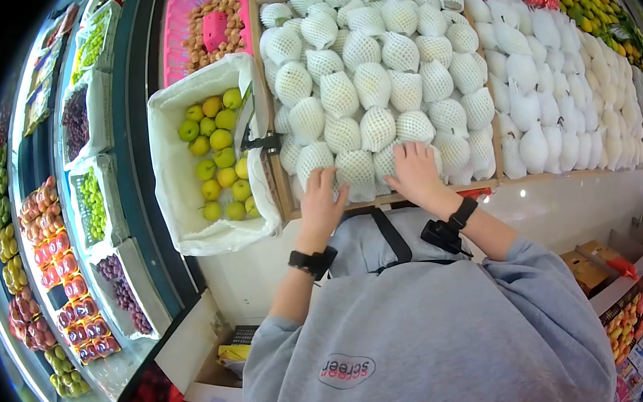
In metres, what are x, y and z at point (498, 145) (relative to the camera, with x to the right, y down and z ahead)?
(0.451, -0.161, 0.491)

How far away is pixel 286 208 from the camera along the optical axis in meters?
0.58

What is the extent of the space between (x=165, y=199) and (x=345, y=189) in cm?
46.6

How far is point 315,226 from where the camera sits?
1.335ft

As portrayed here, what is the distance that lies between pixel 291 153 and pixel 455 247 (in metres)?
0.38

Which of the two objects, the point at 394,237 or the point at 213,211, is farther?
the point at 213,211

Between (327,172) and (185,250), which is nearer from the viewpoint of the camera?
(327,172)

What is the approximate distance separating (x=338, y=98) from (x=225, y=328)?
1.73m

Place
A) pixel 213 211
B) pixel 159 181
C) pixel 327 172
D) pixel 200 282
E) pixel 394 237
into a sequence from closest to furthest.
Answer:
pixel 394 237 → pixel 327 172 → pixel 159 181 → pixel 213 211 → pixel 200 282

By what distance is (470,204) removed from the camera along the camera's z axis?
0.33 metres

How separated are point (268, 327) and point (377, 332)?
0.20 metres

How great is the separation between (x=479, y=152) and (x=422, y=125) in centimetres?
15.6

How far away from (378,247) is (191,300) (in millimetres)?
1330

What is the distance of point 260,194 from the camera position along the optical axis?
0.51 metres

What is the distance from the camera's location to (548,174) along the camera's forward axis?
50.2cm

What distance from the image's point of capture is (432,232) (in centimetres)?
34.7

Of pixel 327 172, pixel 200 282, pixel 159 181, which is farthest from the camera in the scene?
pixel 200 282

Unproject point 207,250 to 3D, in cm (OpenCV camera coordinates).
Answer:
(-29.6, 11.8, 56.0)

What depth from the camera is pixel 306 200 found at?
430 millimetres

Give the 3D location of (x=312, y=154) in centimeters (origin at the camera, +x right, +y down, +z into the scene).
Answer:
(-1.8, -9.3, 47.8)

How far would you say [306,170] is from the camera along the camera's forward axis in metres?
0.48

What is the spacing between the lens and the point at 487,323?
165 millimetres

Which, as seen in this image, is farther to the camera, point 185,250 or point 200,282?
point 200,282
